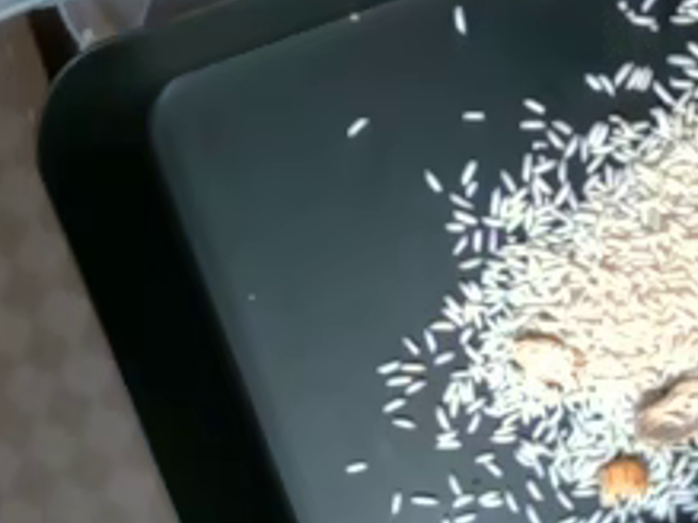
From where the picture was taken, the surface at (199, 403) is about 28.0 centimeters away.
Relative to the camera, the surface at (132, 454) sits at a depth of 30.4 centimeters.
As the crow flies, the surface at (65, 97) to the surface at (425, 371) is 11.3 centimeters.
From the lens, the surface at (425, 371) is about 27.8 centimeters away.
The surface at (530, 435) sits 27.5 centimeters from the camera.
